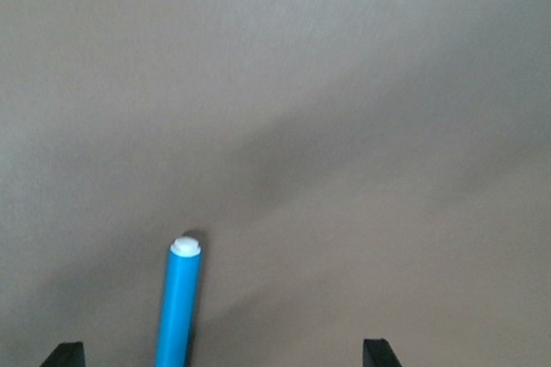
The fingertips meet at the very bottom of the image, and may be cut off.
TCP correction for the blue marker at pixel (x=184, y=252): 2.4 cm to the left / 1.5 cm up
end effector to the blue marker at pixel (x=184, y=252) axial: 7.2 cm
